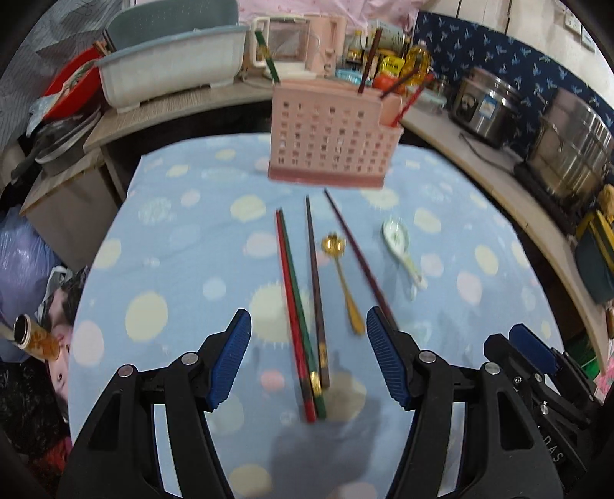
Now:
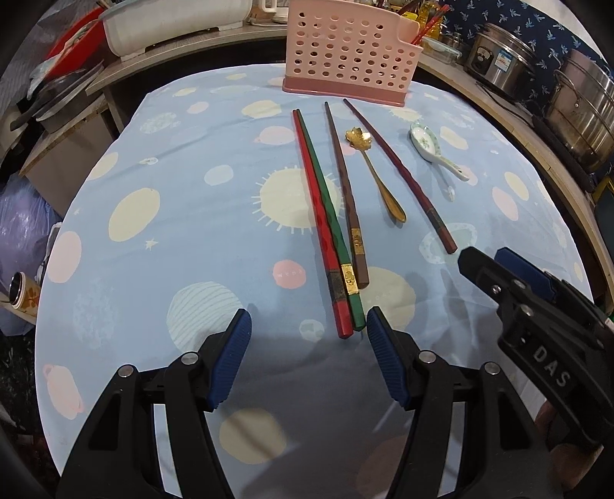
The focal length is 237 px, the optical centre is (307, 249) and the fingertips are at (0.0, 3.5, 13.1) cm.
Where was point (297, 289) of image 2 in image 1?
[278, 392]
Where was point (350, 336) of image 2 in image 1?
[316, 422]
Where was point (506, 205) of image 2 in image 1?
[470, 288]
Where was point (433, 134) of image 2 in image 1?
[404, 226]
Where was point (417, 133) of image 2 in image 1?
[389, 229]
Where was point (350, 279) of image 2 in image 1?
[316, 383]
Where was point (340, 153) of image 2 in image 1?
[315, 265]
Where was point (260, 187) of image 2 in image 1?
[249, 303]
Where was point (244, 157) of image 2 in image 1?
[234, 270]
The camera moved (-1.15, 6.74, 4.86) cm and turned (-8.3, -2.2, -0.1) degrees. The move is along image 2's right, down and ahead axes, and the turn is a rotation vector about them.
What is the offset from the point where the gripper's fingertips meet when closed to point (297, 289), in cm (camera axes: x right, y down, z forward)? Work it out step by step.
In image 1: (278, 392)
Lens distortion: too large to triangulate
Depth by eye: about 13.6 cm
Right of the camera = (x - centre x) * depth / focal length = (297 - 307) * 13.6 / 237 = -0.6 cm
Down from the camera = (y - centre y) * depth / focal length = (289 - 249) * 13.6 / 237 = 2.3 cm
From the fingertips = (right, down, depth) - fingertips = (-0.6, 2.3, 13.6) - (0.0, 3.5, 13.1) = (-0.6, -1.2, 0.5) cm
Between the fingers? maybe
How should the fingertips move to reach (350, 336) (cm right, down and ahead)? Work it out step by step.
In image 1: (316, 422)
Lens distortion: too large to triangulate
Depth by eye: about 12.4 cm
Right of the camera: about 2.3 cm
Down from the camera: about 4.8 cm
From the fingertips = (right, down, depth) - fingertips = (2.3, 4.8, 12.4) - (0.0, 3.5, 13.1) = (2.3, 1.3, -0.7) cm
Between the fingers? maybe
